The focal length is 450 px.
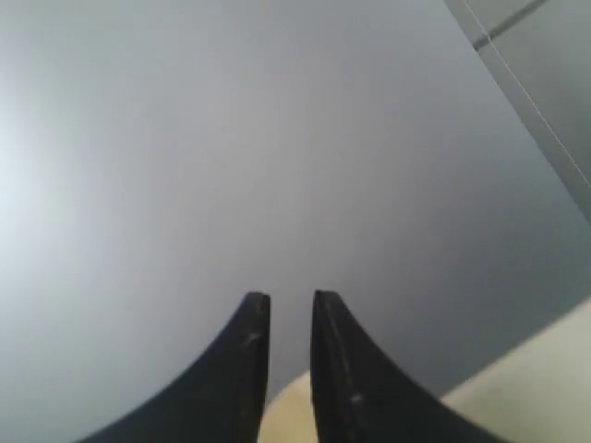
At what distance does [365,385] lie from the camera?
0.075 m

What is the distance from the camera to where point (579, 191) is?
955mm

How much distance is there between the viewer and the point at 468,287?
98.5 centimetres

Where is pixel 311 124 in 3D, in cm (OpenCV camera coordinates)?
(3.6, -16.3, 95.5)

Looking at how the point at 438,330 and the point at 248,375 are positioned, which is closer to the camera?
the point at 248,375

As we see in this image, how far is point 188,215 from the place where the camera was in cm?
91.9

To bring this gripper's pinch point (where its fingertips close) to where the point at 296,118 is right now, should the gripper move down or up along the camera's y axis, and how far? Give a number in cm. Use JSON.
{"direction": "up", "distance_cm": 20.6}

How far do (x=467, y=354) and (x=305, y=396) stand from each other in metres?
0.484

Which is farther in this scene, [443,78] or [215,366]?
[443,78]

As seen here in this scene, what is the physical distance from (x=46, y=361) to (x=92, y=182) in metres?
0.382

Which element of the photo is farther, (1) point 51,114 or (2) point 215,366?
(1) point 51,114

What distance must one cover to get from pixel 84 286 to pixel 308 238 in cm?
46.8

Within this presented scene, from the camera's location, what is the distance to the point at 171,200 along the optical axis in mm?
918

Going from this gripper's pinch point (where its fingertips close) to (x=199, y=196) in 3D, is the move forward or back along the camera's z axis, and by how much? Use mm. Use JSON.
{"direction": "forward", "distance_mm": 800}

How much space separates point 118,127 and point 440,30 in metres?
0.683

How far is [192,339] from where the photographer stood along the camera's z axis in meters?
0.935

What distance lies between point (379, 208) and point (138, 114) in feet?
1.753

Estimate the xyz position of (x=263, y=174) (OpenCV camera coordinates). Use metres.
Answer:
(-0.065, -0.056, 0.955)

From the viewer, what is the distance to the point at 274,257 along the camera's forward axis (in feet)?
3.196

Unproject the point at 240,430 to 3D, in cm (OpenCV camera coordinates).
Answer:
(-0.7, 3.1, 6.1)

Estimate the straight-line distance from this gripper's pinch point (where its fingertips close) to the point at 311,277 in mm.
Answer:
873

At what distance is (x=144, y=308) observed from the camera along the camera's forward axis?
3.044ft

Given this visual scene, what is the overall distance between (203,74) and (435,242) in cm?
59.8

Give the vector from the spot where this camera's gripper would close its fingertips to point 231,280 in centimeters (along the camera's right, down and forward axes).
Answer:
(-12.9, 12.9, 81.3)

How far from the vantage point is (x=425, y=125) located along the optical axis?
0.959 m
